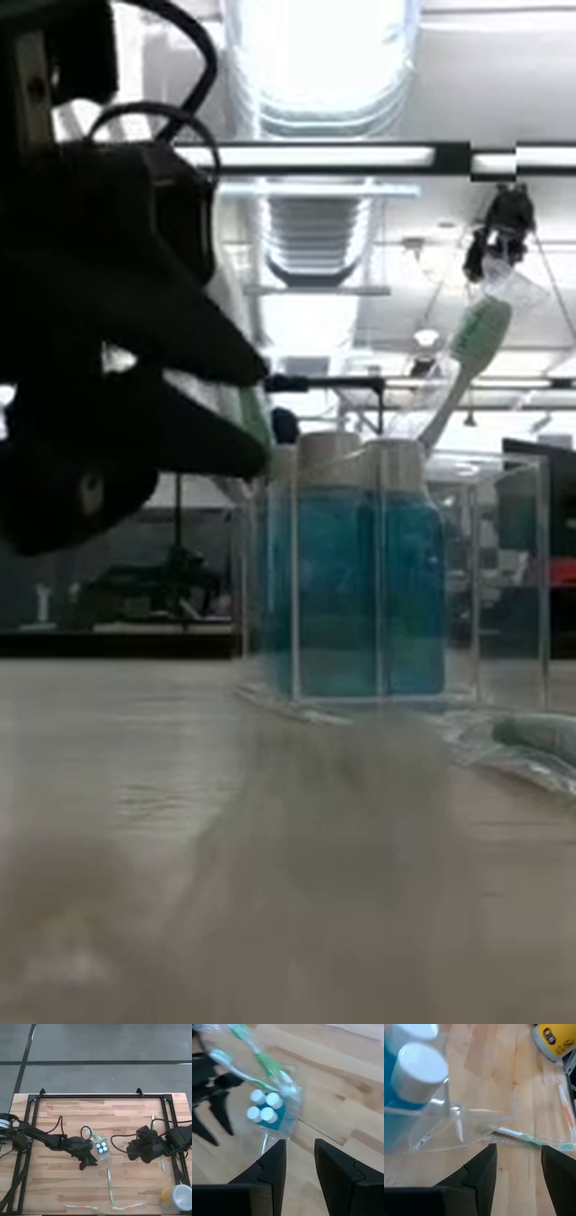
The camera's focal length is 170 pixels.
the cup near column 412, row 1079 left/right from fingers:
left 49 mm
